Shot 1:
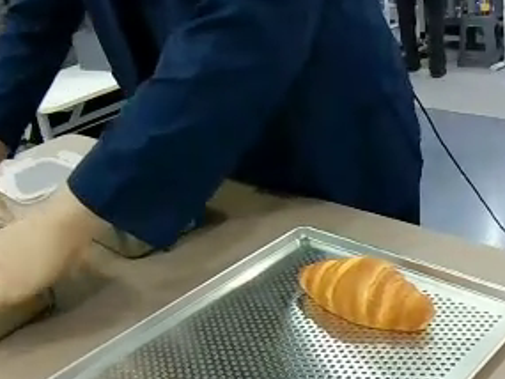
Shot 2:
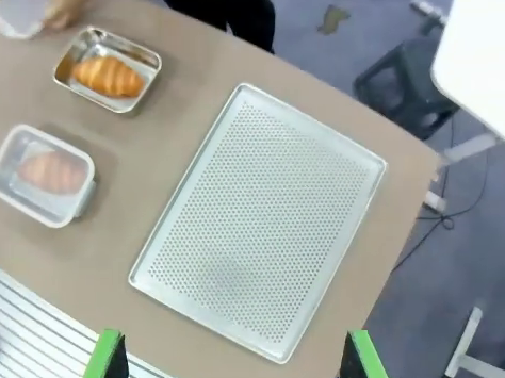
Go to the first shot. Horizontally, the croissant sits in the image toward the right.
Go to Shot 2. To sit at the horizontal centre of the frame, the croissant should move right.
